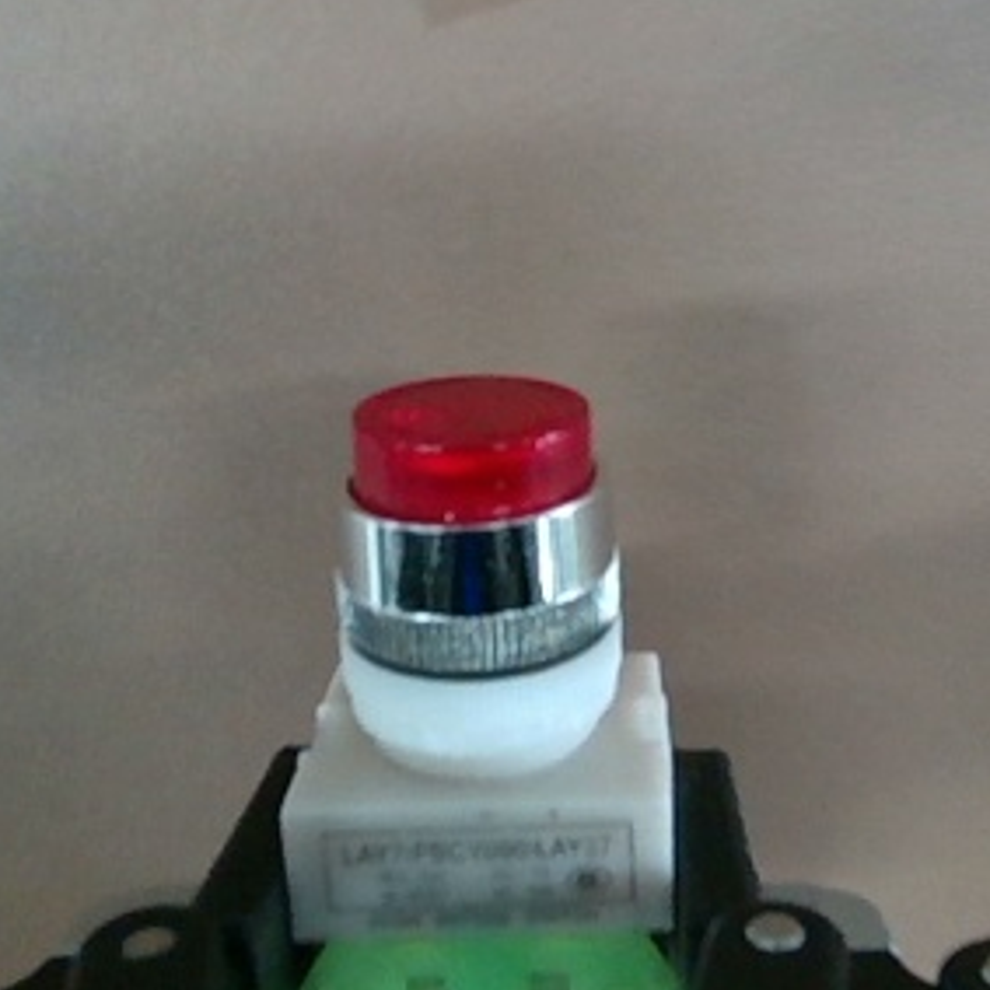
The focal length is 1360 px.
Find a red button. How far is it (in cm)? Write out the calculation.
Location: (449, 453)
Edge pixels: (355, 449), (589, 449)
Size in the image = 589 - 355 = 234 px
Physical size ≈ 2.2 cm
Depth = focal length * physical size / size in the image = 1360 * 2.2 / 234 = 12.8 cm
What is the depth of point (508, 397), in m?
0.139
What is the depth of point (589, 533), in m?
0.132
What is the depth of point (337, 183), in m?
0.159
